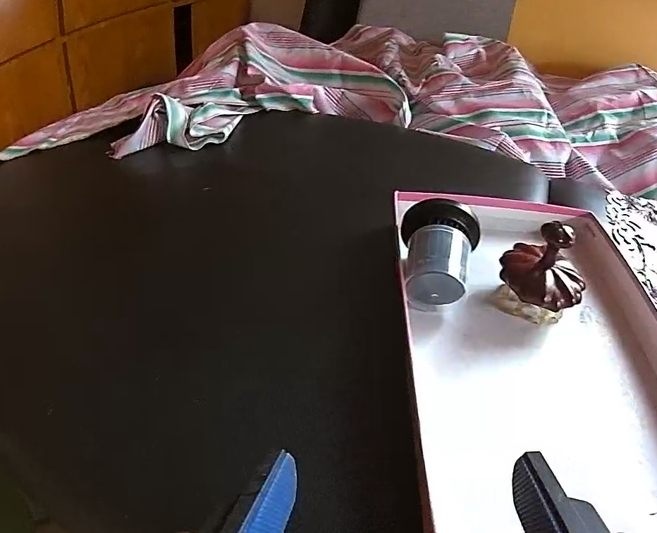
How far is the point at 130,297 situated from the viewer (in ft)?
1.055

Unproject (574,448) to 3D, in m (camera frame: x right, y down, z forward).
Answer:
(0.139, 0.101, 0.202)

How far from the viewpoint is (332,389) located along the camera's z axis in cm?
25.1

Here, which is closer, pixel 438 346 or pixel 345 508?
pixel 345 508

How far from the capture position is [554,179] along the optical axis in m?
0.488

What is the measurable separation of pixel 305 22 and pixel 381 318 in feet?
3.644

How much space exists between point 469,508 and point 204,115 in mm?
544

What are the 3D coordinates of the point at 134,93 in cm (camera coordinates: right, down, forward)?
(-37.0, -33.4, 71.7)

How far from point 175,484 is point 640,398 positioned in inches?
11.64

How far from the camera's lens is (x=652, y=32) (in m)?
0.692

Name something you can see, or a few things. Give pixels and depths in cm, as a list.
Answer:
- black table [159, 308]: 31.0 cm

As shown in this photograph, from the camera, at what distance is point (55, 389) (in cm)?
25.5

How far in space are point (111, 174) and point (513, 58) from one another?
0.732 meters

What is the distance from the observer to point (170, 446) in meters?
0.223

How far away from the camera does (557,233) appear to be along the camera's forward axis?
25.3 cm

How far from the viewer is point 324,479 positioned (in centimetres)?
20.7

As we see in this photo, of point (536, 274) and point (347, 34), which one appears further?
point (347, 34)

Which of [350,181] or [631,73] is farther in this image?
[631,73]
